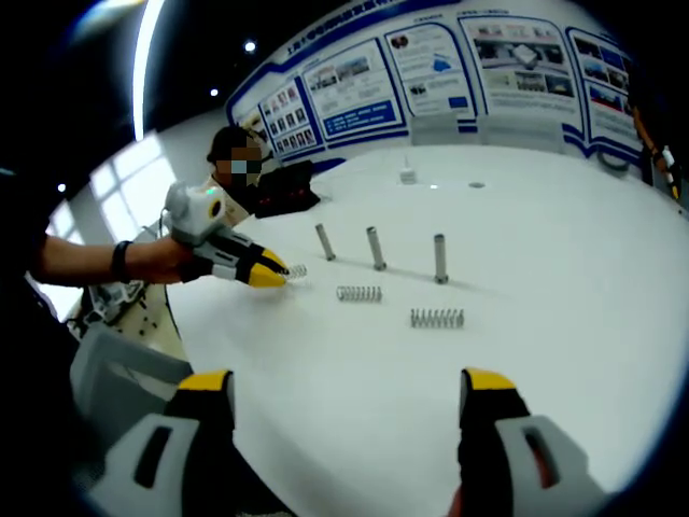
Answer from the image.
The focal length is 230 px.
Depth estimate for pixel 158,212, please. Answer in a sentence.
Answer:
That's 291.8 centimetres.
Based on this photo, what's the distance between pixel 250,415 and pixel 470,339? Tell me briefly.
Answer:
21.5 centimetres or so.
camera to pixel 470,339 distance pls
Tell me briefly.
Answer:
17.1 centimetres.
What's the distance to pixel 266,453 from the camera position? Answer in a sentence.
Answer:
It's roughly 13.1 centimetres from the lens.
